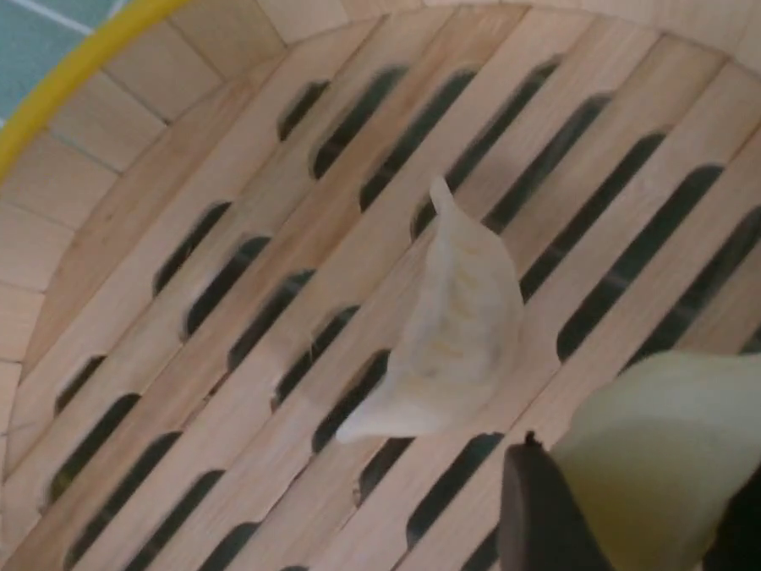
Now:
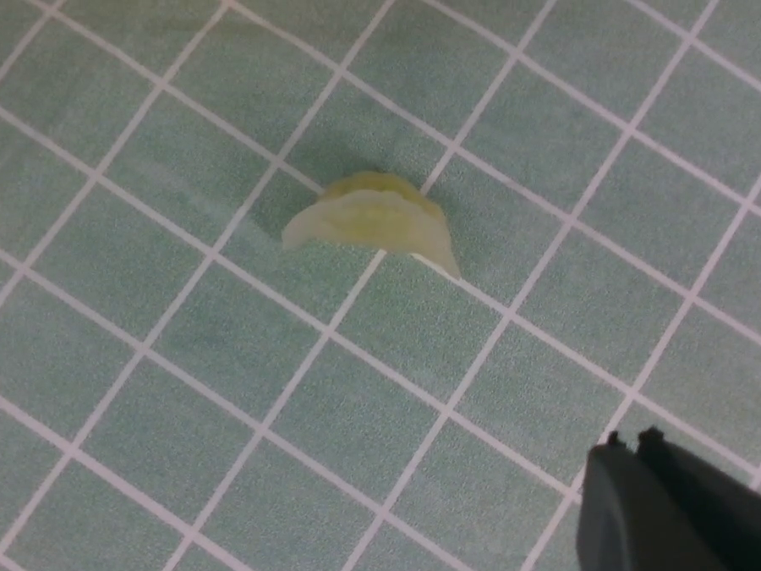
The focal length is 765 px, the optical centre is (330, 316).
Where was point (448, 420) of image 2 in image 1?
out of view
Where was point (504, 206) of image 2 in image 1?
out of view
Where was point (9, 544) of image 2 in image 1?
out of view
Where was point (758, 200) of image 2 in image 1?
out of view
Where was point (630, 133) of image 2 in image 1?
out of view
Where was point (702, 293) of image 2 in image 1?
out of view
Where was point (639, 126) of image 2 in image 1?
out of view
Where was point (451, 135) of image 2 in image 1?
out of view
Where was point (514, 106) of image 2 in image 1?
out of view
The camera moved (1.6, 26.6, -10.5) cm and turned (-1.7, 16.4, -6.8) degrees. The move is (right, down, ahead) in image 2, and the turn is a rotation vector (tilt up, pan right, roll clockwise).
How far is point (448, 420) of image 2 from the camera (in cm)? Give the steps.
Match in image 1: out of view, so can't triangulate
Estimated depth ≈ 25.5 cm
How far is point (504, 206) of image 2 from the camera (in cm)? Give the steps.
Match in image 1: out of view, so can't triangulate
Estimated depth ≈ 26.7 cm
